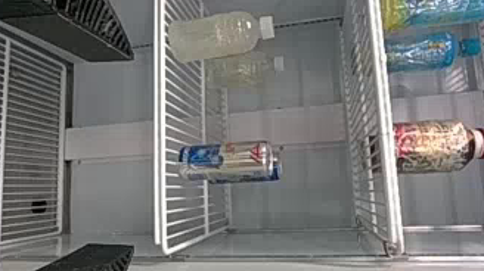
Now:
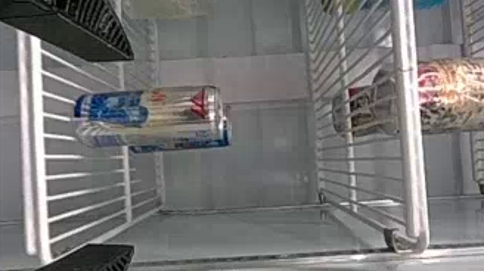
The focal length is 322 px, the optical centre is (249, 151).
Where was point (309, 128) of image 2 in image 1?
[347, 165]
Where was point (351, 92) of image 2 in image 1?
[371, 138]
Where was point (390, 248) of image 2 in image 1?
[386, 254]
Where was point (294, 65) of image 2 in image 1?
[334, 113]
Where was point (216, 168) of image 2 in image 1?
[271, 196]
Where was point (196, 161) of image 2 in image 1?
[256, 190]
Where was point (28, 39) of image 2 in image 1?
[159, 119]
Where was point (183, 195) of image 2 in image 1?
[246, 217]
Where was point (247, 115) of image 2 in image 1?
[296, 154]
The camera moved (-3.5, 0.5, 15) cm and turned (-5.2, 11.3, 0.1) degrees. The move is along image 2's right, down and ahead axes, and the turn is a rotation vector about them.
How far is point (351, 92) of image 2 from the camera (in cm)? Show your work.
Same point in image 1: (371, 138)
Lens distortion: small
Without the rotation = (371, 138) rotated by (5.2, -11.3, -0.1) degrees = (303, 110)
Shift in x = 303 - 351 = -48 px
Pixels from centre = 303 - 249 = 54 px
Depth = (focal length * move right - pixels from centre * move ahead) / shift = (322 * (-3.5) - 54 * 15) / (-48) = (-1127 - 810) / (-48) = -1937 / (-48) = 40.4 cm
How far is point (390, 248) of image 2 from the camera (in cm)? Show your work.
Same point in image 1: (386, 254)
Lens distortion: small
Without the rotation = (386, 254) rotated by (5.2, -11.3, -0.1) degrees = (314, 217)
Shift in x = 314 - 390 = -76 px
Pixels from centre = 314 - 249 = 65 px
Depth = (focal length * move right - pixels from centre * move ahead) / shift = (322 * (-3.5) - 65 * 15) / (-76) = (-1127 - 975) / (-76) = -2102 / (-76) = 27.7 cm
